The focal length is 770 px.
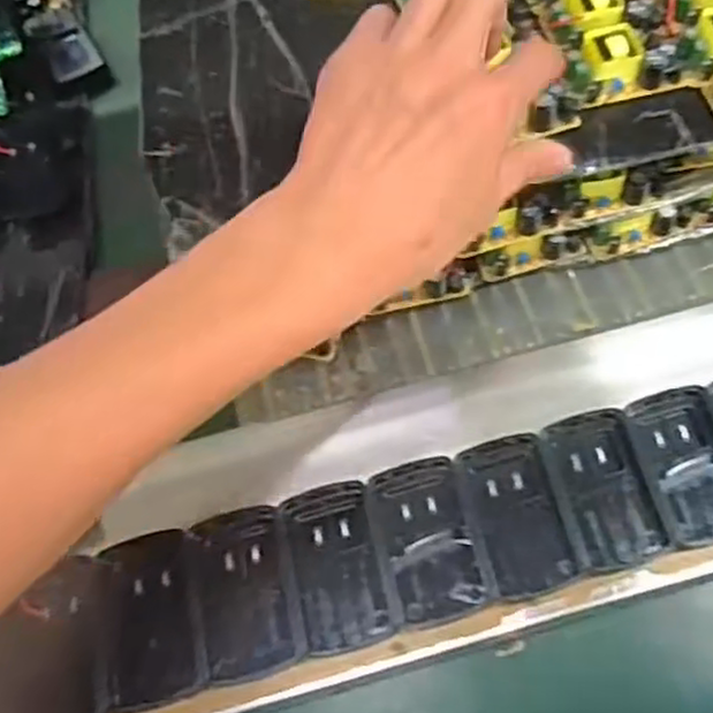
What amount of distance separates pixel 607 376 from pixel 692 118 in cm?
14.4

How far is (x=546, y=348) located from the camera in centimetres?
44.0

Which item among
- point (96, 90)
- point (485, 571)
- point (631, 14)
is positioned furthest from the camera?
point (96, 90)

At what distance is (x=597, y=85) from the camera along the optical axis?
0.384m

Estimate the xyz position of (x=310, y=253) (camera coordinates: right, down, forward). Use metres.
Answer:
(-0.016, -0.038, 0.280)

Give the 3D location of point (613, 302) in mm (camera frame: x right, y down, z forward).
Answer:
(153, -33, 447)

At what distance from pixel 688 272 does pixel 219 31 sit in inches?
12.33

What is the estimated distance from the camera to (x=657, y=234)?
1.469 ft

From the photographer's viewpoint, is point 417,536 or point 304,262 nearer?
point 304,262

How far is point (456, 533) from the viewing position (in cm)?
36.6

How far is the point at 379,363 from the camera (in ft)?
1.492

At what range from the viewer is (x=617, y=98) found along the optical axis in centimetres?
39.2

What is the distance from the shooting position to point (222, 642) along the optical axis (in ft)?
1.181

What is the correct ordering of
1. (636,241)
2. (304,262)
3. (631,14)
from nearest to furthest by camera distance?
(304,262) < (631,14) < (636,241)

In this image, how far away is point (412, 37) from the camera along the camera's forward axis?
0.293m

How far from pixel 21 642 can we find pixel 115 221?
0.271 m

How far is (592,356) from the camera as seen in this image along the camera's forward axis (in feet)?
1.394

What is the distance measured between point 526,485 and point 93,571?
0.669 feet

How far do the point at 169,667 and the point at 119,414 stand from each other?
0.151 meters

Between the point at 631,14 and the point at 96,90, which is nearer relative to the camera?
the point at 631,14

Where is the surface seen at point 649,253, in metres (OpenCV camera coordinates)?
(0.180, -0.063, 0.457)

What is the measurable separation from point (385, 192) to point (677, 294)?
23.7 centimetres

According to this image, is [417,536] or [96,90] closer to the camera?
[417,536]
